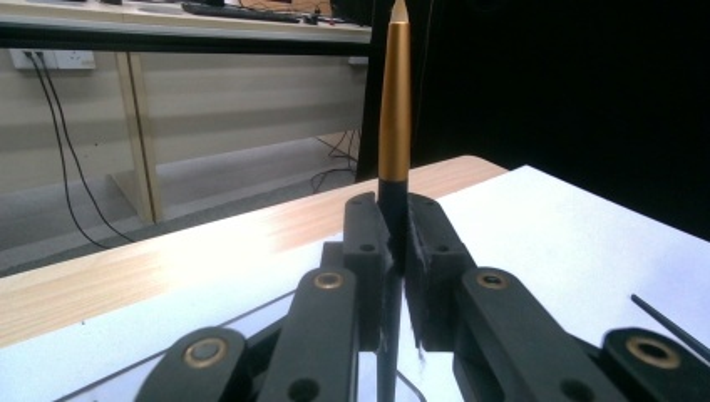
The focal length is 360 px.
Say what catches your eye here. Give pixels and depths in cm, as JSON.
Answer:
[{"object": "gold barrel", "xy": [394, 101], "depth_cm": 9.4}]

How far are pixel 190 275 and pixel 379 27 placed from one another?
115.1cm

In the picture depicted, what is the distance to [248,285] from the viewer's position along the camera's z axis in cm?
27.8

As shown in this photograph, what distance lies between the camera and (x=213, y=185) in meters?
1.72

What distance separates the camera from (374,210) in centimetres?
9.7

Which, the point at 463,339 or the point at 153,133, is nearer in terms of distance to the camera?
the point at 463,339

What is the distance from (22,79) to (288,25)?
85.2 cm

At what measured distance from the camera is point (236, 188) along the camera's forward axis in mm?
1731

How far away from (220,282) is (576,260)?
34.8 centimetres

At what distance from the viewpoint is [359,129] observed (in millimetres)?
2001

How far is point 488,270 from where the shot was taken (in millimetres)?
75

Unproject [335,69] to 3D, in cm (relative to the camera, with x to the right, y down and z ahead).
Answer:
(-9.3, -61.8, 170.7)

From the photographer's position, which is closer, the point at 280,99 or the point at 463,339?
the point at 463,339

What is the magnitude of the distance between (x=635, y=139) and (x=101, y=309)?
1.27 m

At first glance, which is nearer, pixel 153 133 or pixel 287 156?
pixel 153 133

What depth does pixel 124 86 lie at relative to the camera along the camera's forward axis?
3.739 ft

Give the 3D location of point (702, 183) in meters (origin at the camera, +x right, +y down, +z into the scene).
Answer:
(0.904, -0.045, 0.940)

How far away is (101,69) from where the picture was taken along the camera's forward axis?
1064mm
